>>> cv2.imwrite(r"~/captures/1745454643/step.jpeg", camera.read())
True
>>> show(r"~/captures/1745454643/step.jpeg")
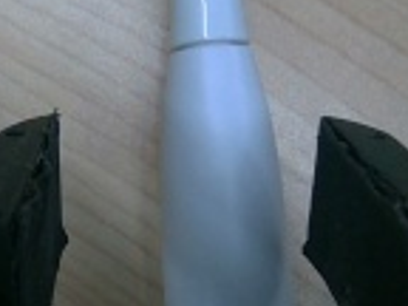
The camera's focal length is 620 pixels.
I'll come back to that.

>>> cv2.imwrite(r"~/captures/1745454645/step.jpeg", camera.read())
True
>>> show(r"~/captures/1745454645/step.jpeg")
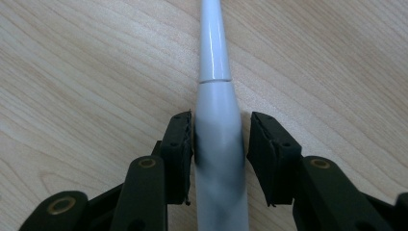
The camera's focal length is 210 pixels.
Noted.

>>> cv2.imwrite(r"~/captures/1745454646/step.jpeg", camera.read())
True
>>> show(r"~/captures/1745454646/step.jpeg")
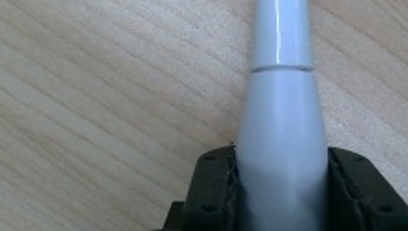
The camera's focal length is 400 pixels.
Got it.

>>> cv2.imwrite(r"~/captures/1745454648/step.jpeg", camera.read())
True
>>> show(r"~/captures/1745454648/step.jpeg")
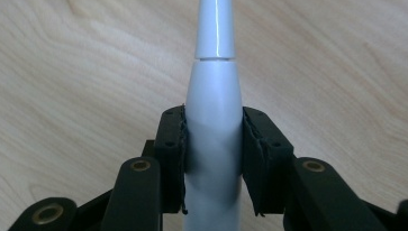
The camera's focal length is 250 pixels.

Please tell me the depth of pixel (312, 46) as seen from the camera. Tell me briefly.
Estimated at 185 millimeters.
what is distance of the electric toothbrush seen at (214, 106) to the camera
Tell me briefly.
Maybe 87 millimeters.
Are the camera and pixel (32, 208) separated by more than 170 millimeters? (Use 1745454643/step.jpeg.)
no
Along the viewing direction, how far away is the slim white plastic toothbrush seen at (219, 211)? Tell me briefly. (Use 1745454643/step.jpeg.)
95 millimeters or so.
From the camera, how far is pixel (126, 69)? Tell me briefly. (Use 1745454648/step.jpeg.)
Roughly 175 millimeters from the viewpoint.
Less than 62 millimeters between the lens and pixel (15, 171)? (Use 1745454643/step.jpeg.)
no
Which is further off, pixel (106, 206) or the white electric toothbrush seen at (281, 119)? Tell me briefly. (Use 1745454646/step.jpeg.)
Pixel (106, 206) is farther.
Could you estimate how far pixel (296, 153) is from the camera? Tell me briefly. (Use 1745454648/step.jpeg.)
Close to 178 millimeters.
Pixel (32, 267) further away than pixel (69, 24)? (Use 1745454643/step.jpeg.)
no
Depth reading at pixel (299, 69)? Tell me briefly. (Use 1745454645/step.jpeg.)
113 millimeters or so.
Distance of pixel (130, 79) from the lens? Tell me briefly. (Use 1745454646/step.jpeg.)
Pixel (130, 79) sits about 115 millimeters away.
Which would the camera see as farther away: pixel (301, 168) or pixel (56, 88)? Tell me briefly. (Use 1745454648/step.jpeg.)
Pixel (56, 88).
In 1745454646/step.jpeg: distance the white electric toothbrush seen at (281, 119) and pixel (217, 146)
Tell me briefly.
About 33 millimeters.
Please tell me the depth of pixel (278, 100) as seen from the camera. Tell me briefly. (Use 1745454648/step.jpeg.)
It's 180 millimeters away.
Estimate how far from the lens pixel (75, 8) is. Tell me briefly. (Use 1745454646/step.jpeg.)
117 millimeters or so.
